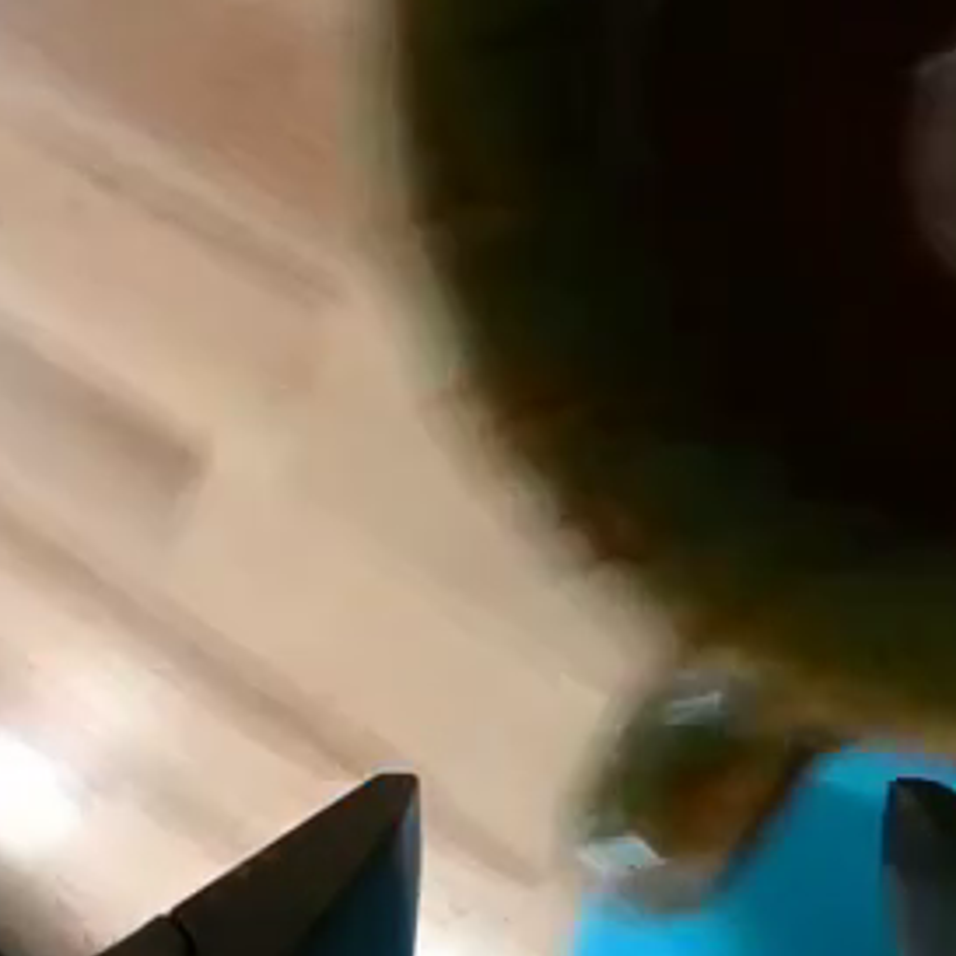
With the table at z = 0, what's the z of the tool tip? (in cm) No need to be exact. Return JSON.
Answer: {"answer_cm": 10}
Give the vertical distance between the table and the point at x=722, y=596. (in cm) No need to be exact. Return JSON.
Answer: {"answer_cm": 11}
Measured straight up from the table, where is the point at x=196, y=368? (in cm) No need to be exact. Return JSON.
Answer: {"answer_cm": 0}
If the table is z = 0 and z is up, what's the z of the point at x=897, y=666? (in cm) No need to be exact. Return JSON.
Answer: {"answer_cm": 11}
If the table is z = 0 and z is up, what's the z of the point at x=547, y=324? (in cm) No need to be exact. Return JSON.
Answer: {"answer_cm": 10}
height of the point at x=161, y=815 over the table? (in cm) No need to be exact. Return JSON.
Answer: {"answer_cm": 0}
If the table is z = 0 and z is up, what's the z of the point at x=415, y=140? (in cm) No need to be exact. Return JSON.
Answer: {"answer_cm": 11}
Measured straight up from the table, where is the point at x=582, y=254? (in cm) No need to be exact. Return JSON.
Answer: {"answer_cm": 9}
